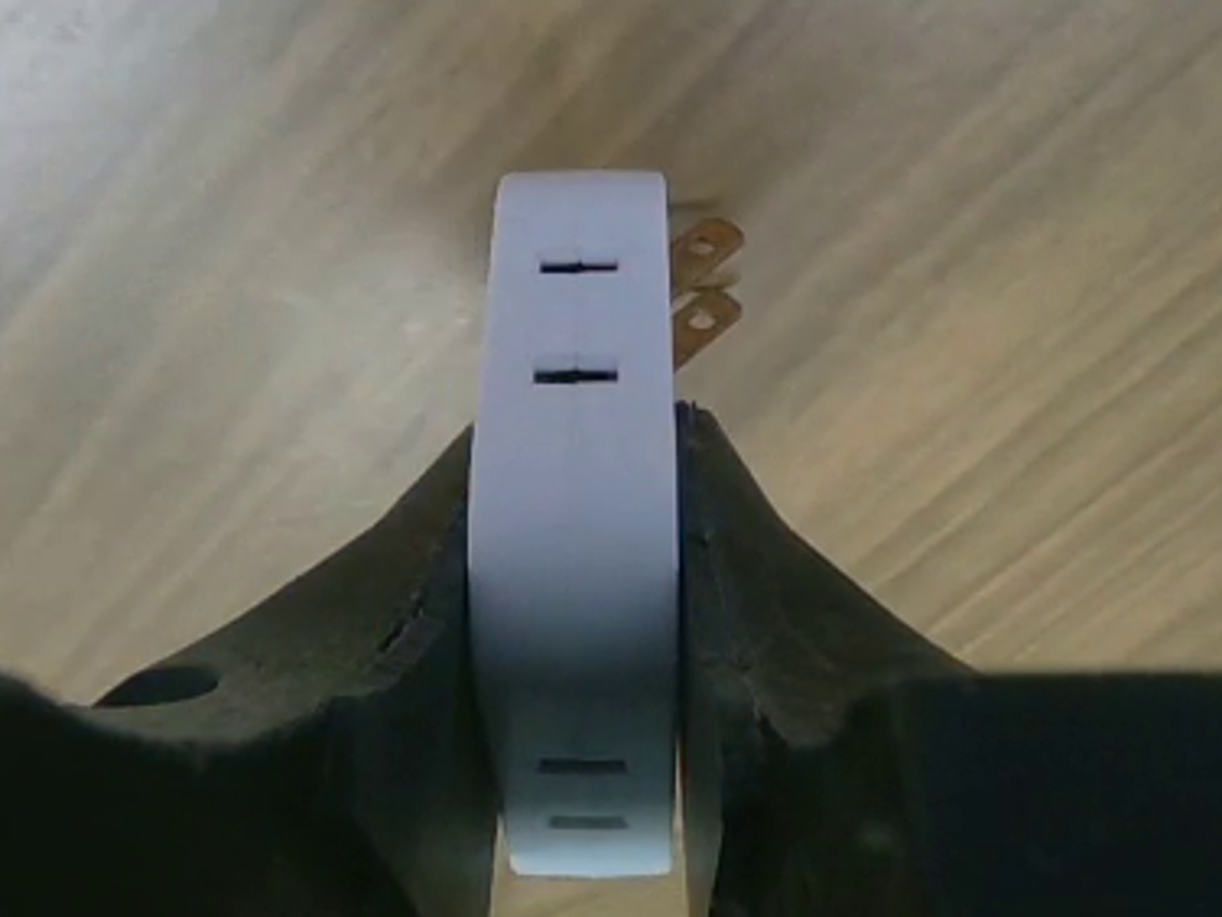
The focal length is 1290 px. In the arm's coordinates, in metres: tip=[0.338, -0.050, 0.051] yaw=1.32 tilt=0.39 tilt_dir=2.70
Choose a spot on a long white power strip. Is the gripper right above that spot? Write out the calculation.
Long white power strip: pixel (573, 479)
Where the gripper would land: (595, 445)
Offset right in the image ≈ -0.003 m
Offset up in the image ≈ 0.018 m, after correcting for the viewing angle (in raw pixels, the point is below the landing spot)
Image right, in the arm's axes = (cos(yaw), sin(yaw)) = (cos(1.32), sin(1.32)) = (0.248, 0.969)
Image up, in the arm's axes = (-sin(yaw), cos(yaw)) = (-0.969, 0.248)
Move = offset right · image right + offset up · image up = -0.003 · (0.248, 0.969) + 0.018 · (-0.969, 0.248) = (-0.018, 0.002) m
Goal = tip + move = (0.338, -0.050) + (-0.018, 0.002) = (0.320, -0.048) m
Length of the move = √((-0.018)² + 0.002²) = 0.018 m
Lined up (within 0.02 m)? 0.018 < 0.02, so yes
